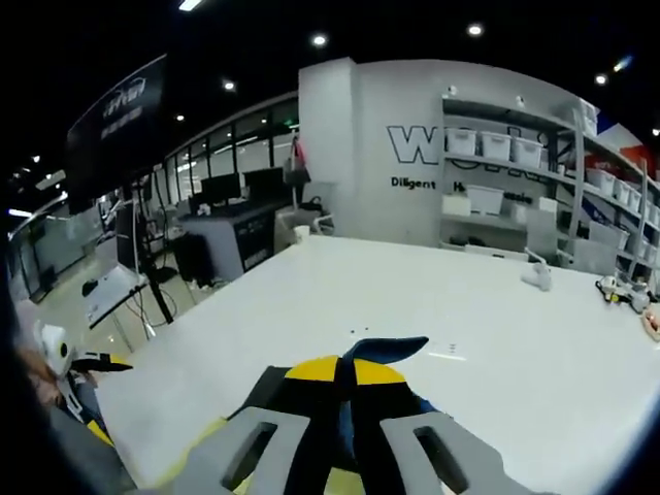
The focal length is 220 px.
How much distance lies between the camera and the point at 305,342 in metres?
0.449

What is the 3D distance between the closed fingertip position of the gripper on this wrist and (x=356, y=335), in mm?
359

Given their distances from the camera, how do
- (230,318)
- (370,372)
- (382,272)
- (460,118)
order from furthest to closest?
(460,118) > (382,272) > (230,318) > (370,372)

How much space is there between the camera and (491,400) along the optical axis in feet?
0.846

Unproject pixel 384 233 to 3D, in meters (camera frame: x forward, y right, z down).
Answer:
(2.679, 0.525, -0.309)

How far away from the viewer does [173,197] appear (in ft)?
15.769

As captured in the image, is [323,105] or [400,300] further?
[323,105]

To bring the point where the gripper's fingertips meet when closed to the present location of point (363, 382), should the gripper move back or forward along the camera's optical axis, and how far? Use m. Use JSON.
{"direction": "back", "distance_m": 0.044}

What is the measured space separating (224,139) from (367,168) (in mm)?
3292

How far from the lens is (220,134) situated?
3565 mm

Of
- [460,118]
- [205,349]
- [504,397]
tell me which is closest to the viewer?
[504,397]

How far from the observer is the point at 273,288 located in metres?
0.667

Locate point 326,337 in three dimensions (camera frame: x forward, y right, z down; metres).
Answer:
(0.463, -0.035, 0.176)

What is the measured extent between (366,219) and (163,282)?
9.513 ft

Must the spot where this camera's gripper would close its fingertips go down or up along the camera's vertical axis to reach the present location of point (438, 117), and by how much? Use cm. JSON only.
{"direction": "up", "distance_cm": 125.0}

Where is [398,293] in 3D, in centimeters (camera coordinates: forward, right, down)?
(61.5, 16.4, 10.1)

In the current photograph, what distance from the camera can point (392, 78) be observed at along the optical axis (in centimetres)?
187.9

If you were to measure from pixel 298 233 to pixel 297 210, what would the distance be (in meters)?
1.372

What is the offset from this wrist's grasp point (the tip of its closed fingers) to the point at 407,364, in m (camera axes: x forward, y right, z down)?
(0.250, 0.117, 0.152)

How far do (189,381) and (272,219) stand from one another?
2.270 metres

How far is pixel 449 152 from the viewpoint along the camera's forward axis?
1.601 meters

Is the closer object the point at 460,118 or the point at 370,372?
the point at 370,372

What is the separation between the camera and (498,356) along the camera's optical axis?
13.68 inches

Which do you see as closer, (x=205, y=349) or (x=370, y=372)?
(x=370, y=372)

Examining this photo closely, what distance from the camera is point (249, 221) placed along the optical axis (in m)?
2.119

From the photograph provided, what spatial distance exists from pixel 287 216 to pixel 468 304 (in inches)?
79.33

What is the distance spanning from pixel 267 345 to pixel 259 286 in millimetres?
286
